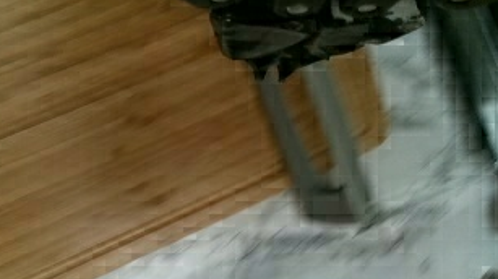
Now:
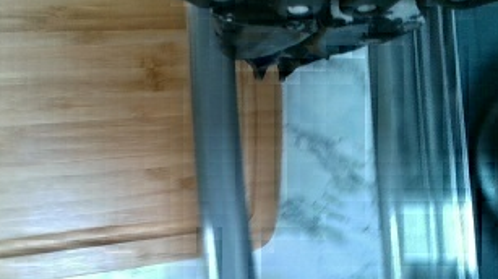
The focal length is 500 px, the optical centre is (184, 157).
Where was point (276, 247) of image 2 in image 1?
[391, 143]
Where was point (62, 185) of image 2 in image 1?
[248, 143]
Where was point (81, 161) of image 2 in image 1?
[254, 125]
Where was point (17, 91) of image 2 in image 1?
[203, 96]
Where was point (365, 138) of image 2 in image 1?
[421, 56]
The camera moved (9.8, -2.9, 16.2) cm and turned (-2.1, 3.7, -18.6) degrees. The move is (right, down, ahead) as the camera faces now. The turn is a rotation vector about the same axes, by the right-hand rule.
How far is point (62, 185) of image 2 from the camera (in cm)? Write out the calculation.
Same point in image 1: (248, 143)
Lens distortion: small
Corrected for the turn = (248, 143) rotated by (2.1, -3.7, 18.6) degrees = (220, 141)
Disparity in x = 220 - 62 = 158 px
Pixels from centre = 220 - 184 = 36 px
Depth = (focal length * move right - pixels from centre * move ahead) / disparity = (500 * 9.8 - 36 * 16.2) / 158 = (4900 - 583.2) / 158 = 4316.8 / 158 = 27.3 cm
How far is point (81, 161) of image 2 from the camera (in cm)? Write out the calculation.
Same point in image 1: (254, 125)
Lens distortion: small
Corrected for the turn = (254, 125) rotated by (2.1, -3.7, 18.6) degrees = (231, 126)
Disparity in x = 231 - 81 = 150 px
Pixels from centre = 231 - 184 = 47 px
Depth = (focal length * move right - pixels from centre * move ahead) / disparity = (500 * 9.8 - 47 * 16.2) / 150 = (4900 - 761.4) / 150 = 4138.6 / 150 = 27.6 cm
